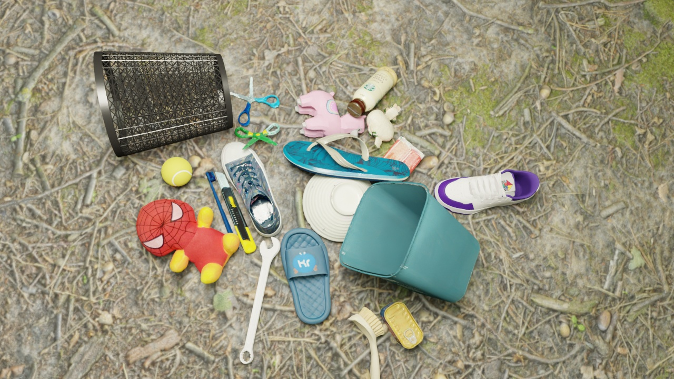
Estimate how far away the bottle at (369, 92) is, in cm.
114.0
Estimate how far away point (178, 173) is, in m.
1.034
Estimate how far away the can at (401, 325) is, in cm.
106.0
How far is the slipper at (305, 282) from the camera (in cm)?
106.0
